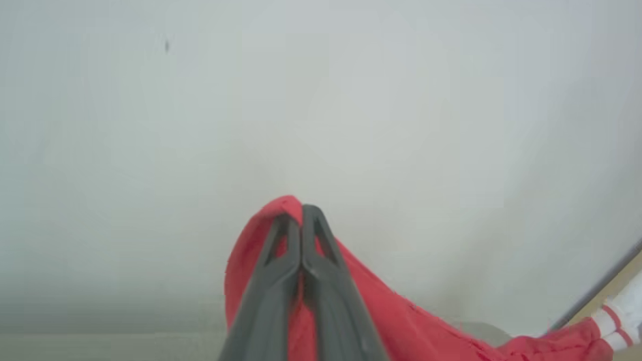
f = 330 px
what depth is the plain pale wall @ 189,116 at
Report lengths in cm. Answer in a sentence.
From the viewpoint of this photo, the plain pale wall @ 189,116 is 35.1 cm away.
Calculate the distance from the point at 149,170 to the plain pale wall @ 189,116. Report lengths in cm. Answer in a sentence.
As the crow flies, the point at 149,170 to the plain pale wall @ 189,116 is 7.9 cm.
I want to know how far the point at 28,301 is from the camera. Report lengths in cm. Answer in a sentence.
Looking through the camera, the point at 28,301 is about 35.6 cm away.
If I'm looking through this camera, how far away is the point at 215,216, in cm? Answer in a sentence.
The estimated depth of the point at 215,216 from the camera is 42.2 cm.
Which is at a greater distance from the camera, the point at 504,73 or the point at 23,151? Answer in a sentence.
Of the point at 504,73 and the point at 23,151, the one with the larger depth is the point at 504,73.
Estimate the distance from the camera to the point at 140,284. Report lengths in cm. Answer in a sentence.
The estimated depth of the point at 140,284 from the camera is 41.9 cm.
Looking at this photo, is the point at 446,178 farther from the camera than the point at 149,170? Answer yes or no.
Yes.
